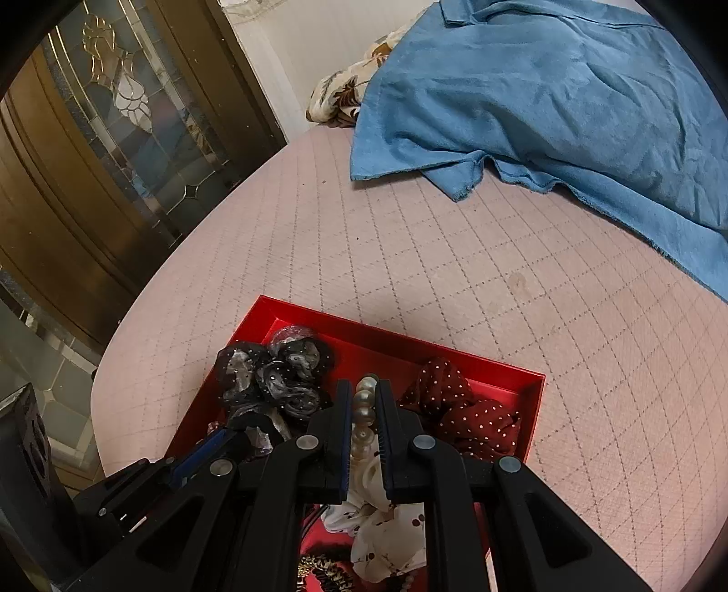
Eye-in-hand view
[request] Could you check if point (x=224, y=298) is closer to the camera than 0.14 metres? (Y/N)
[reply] N
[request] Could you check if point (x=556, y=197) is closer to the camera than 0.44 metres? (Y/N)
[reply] Y
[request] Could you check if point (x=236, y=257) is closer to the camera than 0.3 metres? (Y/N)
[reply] N
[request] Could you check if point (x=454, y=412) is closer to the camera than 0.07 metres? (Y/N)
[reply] N
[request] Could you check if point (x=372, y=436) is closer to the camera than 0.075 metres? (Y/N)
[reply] N
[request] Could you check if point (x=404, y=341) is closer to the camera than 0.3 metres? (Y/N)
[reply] Y
